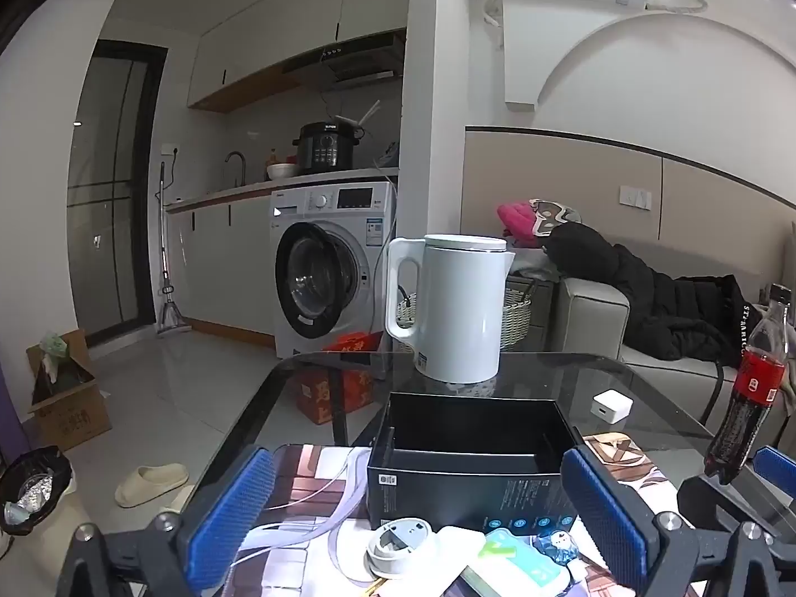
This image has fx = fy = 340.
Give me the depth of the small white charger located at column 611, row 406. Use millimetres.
428 millimetres

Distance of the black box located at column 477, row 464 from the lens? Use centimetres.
34.3 centimetres

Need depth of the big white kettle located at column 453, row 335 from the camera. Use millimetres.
520 millimetres

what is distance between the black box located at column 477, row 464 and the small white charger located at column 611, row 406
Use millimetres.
231 millimetres

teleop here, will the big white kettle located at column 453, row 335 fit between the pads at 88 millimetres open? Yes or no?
No

